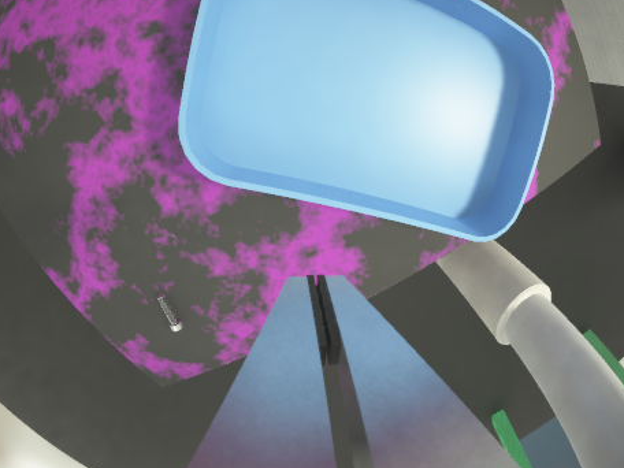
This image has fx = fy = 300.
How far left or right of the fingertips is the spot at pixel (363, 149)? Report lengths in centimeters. My estimate is 5.0 cm to the right.
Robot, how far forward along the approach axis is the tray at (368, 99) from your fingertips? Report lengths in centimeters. Still 13.5 cm.
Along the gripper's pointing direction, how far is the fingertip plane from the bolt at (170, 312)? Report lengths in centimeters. 13.6 cm or so.
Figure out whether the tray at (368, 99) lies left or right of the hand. Right, no doubt.
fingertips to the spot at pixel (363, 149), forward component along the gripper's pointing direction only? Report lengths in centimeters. Looks like 13.6 cm.
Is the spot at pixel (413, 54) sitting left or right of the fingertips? Pretty sure it's right.
